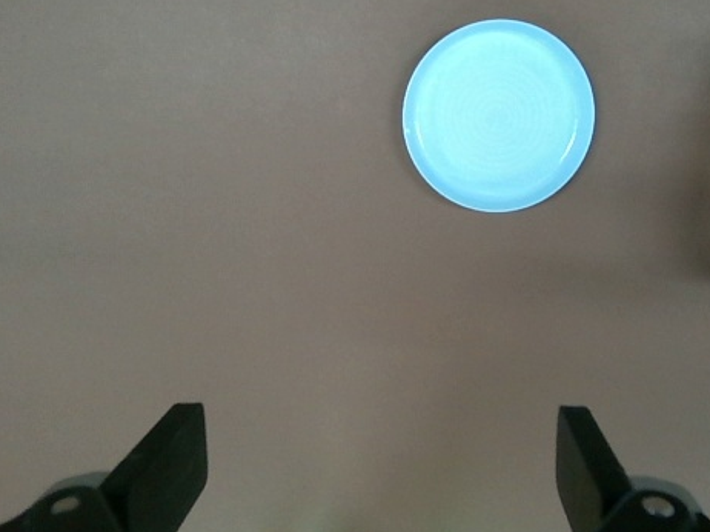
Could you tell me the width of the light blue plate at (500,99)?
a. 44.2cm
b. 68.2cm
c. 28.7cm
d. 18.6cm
d
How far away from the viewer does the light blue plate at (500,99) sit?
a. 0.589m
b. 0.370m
a
